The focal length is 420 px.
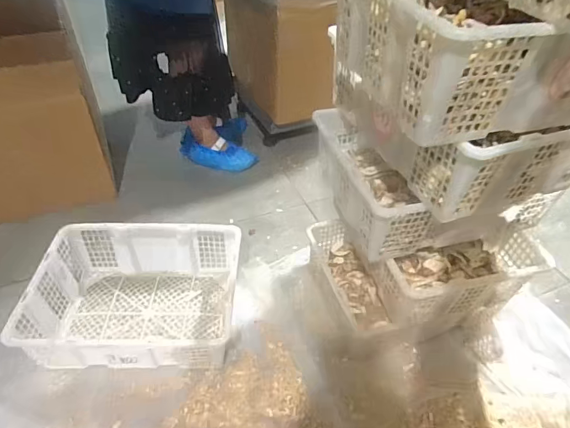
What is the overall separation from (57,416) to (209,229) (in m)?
0.530

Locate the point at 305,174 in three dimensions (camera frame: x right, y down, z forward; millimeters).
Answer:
(76, -148, 1562)

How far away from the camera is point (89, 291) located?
1191 millimetres

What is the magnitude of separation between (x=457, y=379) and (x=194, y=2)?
123.1 centimetres

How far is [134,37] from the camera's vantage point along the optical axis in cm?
124.5

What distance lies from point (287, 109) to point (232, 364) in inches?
37.34

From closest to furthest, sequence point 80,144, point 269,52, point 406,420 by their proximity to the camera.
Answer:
point 406,420
point 80,144
point 269,52

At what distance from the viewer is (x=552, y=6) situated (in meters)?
0.443

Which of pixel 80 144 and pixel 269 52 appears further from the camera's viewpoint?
pixel 269 52

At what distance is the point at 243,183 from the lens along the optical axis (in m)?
1.584

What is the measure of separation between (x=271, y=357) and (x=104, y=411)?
0.383 metres

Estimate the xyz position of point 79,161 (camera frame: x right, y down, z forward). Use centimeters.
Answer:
(-64.6, -16.5, 133.2)

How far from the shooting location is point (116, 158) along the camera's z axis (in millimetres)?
1676

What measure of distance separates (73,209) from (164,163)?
1.259ft

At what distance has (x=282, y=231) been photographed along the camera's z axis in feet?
4.456

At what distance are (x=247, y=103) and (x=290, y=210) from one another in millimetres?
638

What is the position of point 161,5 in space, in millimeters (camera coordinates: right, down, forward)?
(-352, -597, 1202)

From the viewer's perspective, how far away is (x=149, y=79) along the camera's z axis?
1301 mm

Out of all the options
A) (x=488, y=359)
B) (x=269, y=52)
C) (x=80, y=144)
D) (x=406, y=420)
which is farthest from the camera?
(x=269, y=52)

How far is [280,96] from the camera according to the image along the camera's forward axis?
1.548 metres

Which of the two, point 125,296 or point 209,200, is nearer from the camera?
point 125,296

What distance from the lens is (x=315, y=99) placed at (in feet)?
5.028
